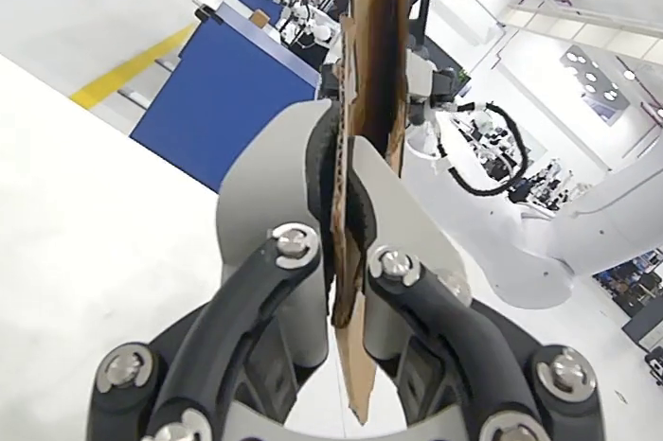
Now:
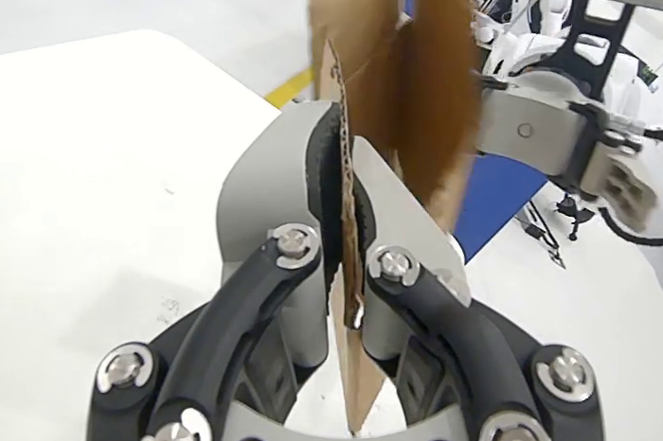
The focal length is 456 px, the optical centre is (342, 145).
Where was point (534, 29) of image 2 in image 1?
hidden
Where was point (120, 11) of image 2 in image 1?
out of view
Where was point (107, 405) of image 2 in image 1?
on the gripper
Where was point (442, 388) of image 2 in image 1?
on the gripper
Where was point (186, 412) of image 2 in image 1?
on the gripper
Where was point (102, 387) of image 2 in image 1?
on the gripper
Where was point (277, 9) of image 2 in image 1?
out of view
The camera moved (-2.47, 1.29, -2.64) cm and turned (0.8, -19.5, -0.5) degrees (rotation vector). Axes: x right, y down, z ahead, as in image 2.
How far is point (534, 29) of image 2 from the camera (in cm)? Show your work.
In image 1: hidden, so can't triangulate
Depth ≈ 221.9 cm
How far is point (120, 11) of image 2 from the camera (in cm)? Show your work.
In image 1: out of view, so can't triangulate
Depth ≈ 213.4 cm
